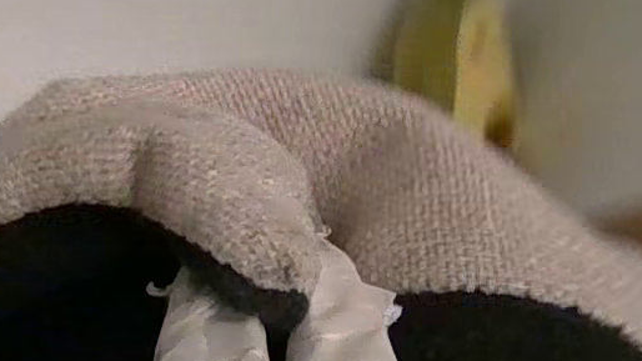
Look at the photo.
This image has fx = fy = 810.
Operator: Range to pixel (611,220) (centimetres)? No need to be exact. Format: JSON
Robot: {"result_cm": 66}
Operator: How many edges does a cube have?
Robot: Twelve
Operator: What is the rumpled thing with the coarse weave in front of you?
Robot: A piece of beige-grey fabric
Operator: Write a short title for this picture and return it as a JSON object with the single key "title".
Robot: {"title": "Woven Cloth at the Gripper's Fingertips"}
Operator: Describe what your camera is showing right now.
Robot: A piece of coarsely woven, beige-grey fabric with a dark underside is bunched up across the view, with two pale, wrapped-looking gripper fingers at the bottom against it. Behind it is a plain, pale, blurry background with something yellow-green near the top.
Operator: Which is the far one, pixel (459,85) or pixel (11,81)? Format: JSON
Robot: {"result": "pixel (459,85)"}
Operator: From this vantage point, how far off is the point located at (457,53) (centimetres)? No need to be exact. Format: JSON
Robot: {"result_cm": 69}
